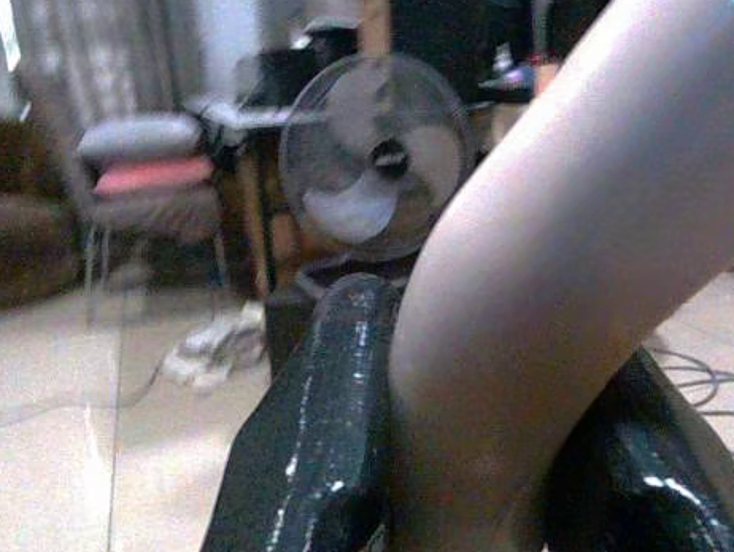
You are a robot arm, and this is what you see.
Q: How far does the camera sit from the point at (432, 271)?
(A) 2.7 inches (B) 9.8 inches (C) 18.8 inches (D) 5.1 inches
A: (A)
Q: The point at (534, 412) is how far from the camera?
(A) 0.9 inches (B) 2.5 inches (C) 1.5 inches
A: (B)
Q: Work out how far the point at (545, 427) is from the camera's viewpoint.
(A) 9.9 inches (B) 19.9 inches (C) 2.5 inches (D) 5.0 inches
A: (C)
Q: what's the real distance the point at (432, 505) to the point at (432, 271)
(A) 0.4 inches (B) 2.0 inches (C) 4.4 inches (D) 0.9 inches
A: (D)
Q: What is the depth value of the point at (474, 190)?
(A) 0.8 inches (B) 0.4 inches (C) 1.4 inches (D) 2.6 inches
A: (D)
Q: How far does the point at (496, 484) lie from the point of view of this shot?
(A) 2.6 inches (B) 1.7 inches
A: (A)
Q: The point at (432, 505) — depth?
(A) 2.6 inches (B) 1.9 inches (C) 3.8 inches (D) 1.3 inches
A: (A)
